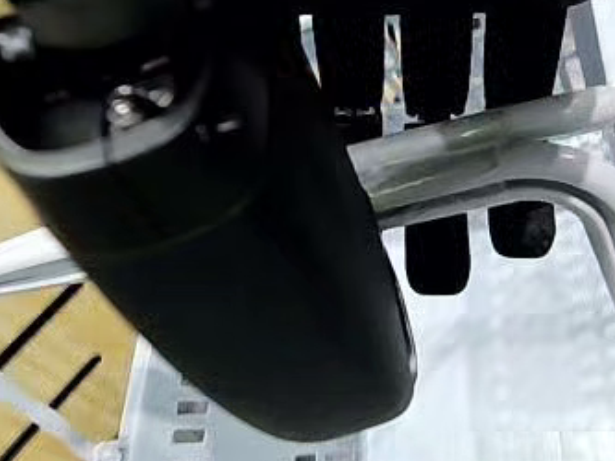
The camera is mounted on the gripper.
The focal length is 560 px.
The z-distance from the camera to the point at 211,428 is 31.2 centimetres.
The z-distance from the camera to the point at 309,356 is 8.4 centimetres.
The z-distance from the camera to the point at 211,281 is 7.0 centimetres.
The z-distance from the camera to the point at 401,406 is 10.6 centimetres.
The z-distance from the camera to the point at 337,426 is 10.3 centimetres.
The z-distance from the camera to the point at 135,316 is 7.6 centimetres.
